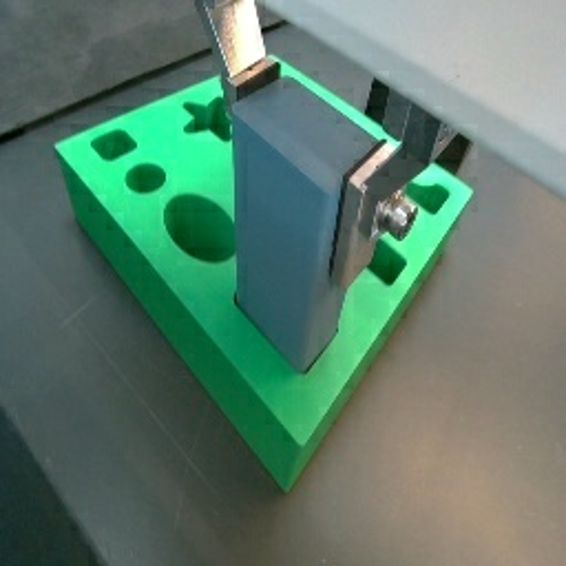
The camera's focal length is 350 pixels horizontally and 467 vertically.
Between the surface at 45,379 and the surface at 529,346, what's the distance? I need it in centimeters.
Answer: 34.6
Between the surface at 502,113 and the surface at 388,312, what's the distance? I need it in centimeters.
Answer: 14.7
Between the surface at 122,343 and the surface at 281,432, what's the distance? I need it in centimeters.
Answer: 12.3
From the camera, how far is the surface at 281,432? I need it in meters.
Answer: 0.162
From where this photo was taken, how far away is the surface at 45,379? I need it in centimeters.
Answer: 20.6
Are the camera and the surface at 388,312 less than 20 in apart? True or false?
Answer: True
